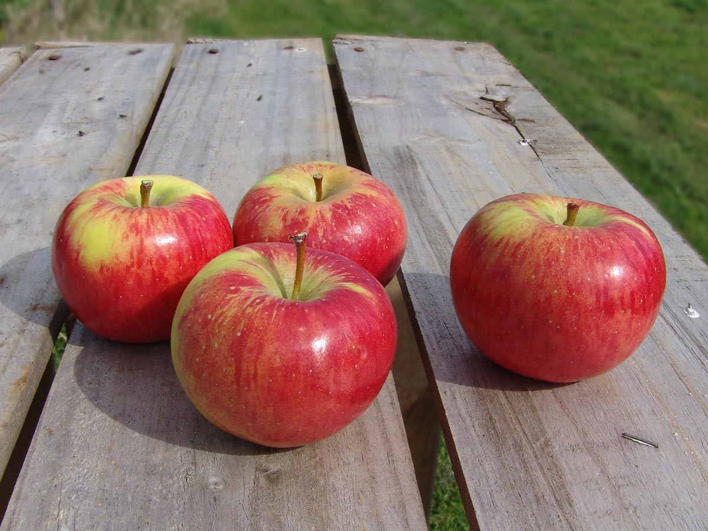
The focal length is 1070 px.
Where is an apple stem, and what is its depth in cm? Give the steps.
Pixel: (298, 262)
Endpoints: (296, 300), (301, 232)
Apparent size = sqrt((301 - 296)^2 + (300 - 232)^2) = 68 px
Actual size: about 2.4 cm
Depth = focal length * actual size / apparent size = 1070 * 2.4 / 68 = 37.8 cm
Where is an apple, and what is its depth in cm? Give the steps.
Pixel: (284, 343)
Endpoints: (171, 347), (396, 336)
Apparent size = sqrt((396 - 171)^2 + (347 - 336)^2) = 225 px
Actual size: about 7.7 cm
Depth = focal length * actual size / apparent size = 1070 * 7.7 / 225 = 36.6 cm
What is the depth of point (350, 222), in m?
0.43
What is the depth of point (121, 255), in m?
0.40
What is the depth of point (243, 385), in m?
0.36
